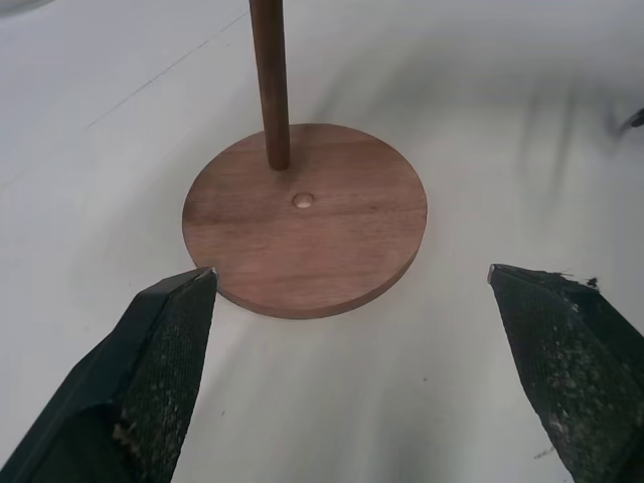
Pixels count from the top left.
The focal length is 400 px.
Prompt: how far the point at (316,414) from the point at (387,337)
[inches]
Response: 1.8 inches

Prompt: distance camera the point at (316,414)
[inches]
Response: 6.3 inches

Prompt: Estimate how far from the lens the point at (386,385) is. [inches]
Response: 6.5 inches

